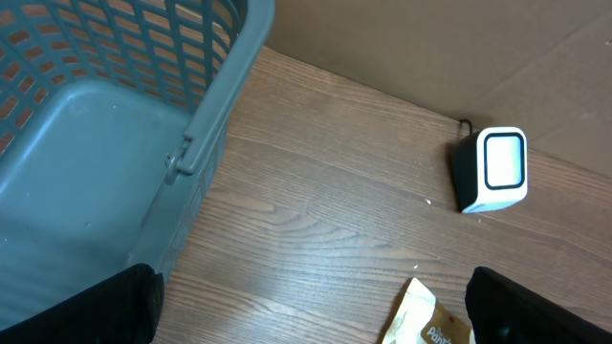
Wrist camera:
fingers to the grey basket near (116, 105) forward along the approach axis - 14.1 in
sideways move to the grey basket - 10.6 in to the left
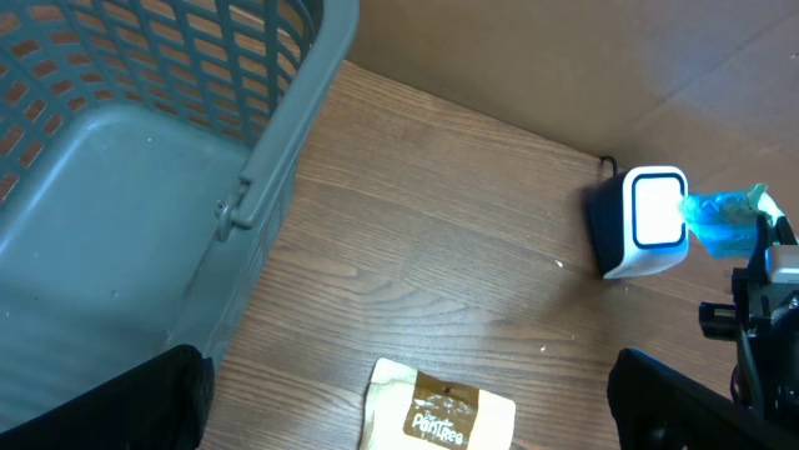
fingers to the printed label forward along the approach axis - 8.3 in
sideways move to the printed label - 1.6 in to the right
